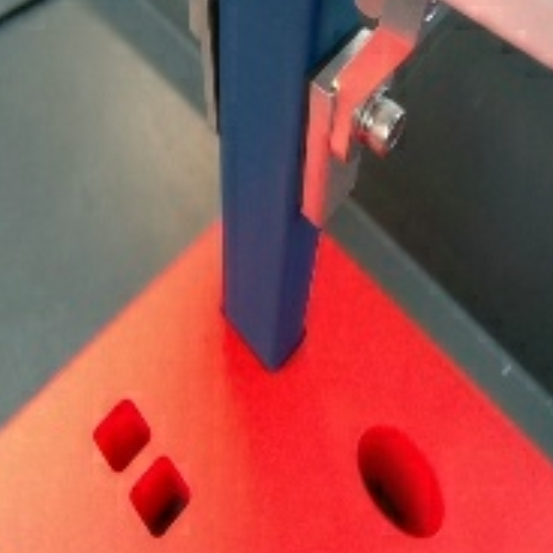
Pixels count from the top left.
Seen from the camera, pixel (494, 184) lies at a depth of 9.7 in.
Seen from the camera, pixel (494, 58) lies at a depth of 8.9 in.
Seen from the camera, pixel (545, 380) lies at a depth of 10.2 in.
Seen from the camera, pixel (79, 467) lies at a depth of 7.2 in.
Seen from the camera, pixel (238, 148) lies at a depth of 5.8 in.
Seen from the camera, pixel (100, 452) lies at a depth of 7.3 in.
